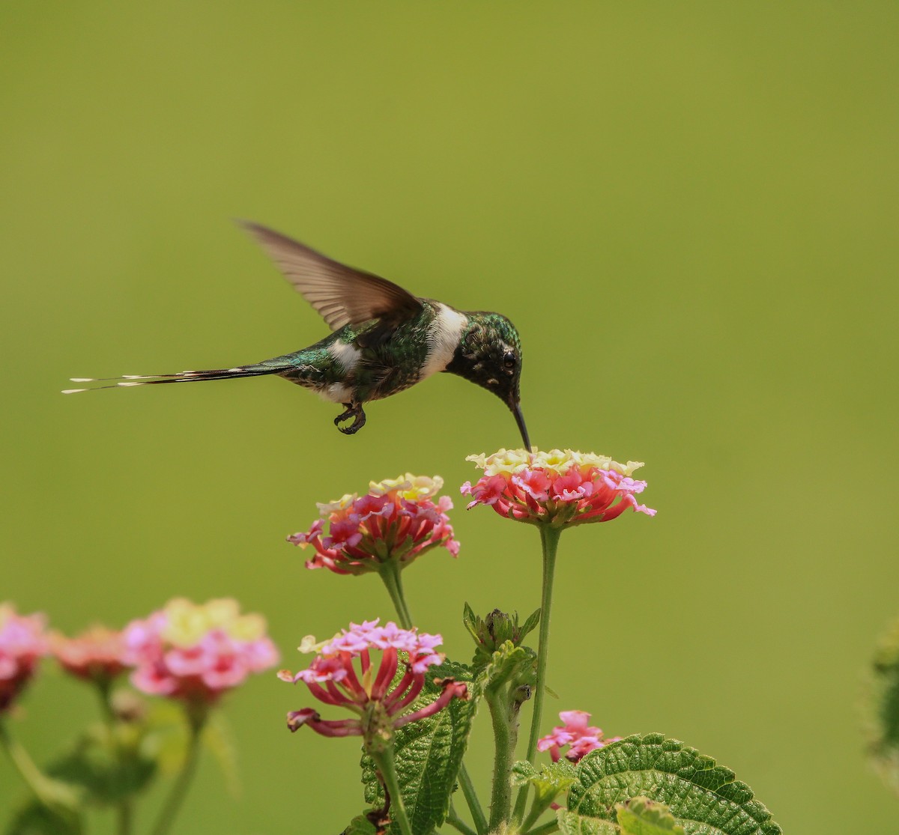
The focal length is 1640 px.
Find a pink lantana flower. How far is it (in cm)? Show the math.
Pixel: (554, 487)
Edge pixels: (467, 481), (641, 490)
Apparent size = sqrt((641 - 467)^2 + (490 - 481)^2) = 174 px
Real size: about 3.3 cm
Depth = focal length * real size / apparent size = 1640 * 3.3 / 174 = 31.1 cm
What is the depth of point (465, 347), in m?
0.413
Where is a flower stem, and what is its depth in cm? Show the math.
Pixel: (542, 654)
Edge pixels: (521, 818), (553, 529)
Apparent size = sqrt((553 - 521)^2 + (818 - 529)^2) = 291 px
Real size: about 5.3 cm
Depth = focal length * real size / apparent size = 1640 * 5.3 / 291 = 29.9 cm
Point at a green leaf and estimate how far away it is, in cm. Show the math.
Pixel: (669, 785)
Edge pixels: (577, 766), (781, 829)
Apparent size = sqrt((781 - 577)^2 + (829 - 766)^2) = 214 px
Real size: about 3.6 cm
Depth = focal length * real size / apparent size = 1640 * 3.6 / 214 = 27.6 cm
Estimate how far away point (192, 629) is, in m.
0.253
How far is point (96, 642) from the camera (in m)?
0.256
